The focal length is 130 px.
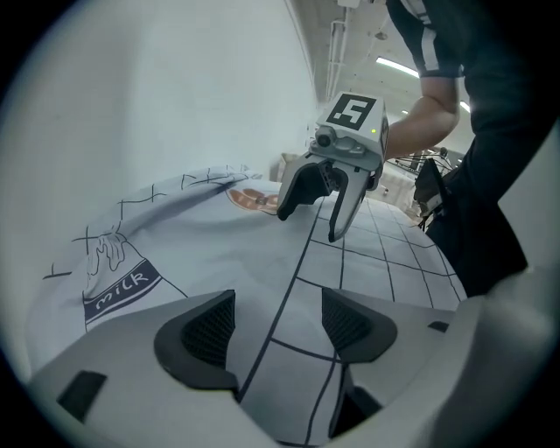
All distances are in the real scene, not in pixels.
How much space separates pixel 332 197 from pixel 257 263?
0.26 m

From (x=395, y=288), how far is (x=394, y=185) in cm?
105.2

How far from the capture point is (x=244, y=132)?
51.9 cm

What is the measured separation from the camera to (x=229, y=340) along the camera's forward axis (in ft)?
0.28

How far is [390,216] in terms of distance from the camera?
26.6 centimetres

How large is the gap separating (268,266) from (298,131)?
200.7cm

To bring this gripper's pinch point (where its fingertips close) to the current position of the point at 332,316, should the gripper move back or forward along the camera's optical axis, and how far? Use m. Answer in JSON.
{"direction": "back", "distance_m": 0.037}

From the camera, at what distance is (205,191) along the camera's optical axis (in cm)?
24.2

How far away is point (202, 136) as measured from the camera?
1.053 feet

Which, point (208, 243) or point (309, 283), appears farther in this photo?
point (208, 243)

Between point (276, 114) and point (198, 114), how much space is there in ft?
2.37

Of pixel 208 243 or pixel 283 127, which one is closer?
pixel 208 243

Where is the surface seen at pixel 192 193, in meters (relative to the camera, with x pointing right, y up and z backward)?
(-0.167, 0.060, -0.221)

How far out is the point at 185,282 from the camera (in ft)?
0.36

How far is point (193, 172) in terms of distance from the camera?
0.30 metres

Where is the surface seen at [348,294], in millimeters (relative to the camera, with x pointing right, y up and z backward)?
(44, -44, -73)

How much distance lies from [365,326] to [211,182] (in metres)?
0.34

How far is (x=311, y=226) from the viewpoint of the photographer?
0.21 m

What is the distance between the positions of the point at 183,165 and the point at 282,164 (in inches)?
29.64

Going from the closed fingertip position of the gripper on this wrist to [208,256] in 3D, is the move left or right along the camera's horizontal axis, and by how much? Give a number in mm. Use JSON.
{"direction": "left", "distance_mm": 90}

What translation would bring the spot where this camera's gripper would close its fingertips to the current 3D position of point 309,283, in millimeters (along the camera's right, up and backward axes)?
(23, -7, -21)

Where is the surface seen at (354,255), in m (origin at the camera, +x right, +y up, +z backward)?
(0.104, -0.041, -0.167)

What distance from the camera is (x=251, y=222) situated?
20.4 cm

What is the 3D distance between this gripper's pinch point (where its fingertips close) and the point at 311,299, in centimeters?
2.9

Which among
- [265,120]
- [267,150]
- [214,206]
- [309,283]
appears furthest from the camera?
[267,150]

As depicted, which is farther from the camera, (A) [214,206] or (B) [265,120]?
(B) [265,120]

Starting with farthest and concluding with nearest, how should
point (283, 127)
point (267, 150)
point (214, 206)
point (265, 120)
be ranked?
point (283, 127) > point (267, 150) > point (265, 120) > point (214, 206)
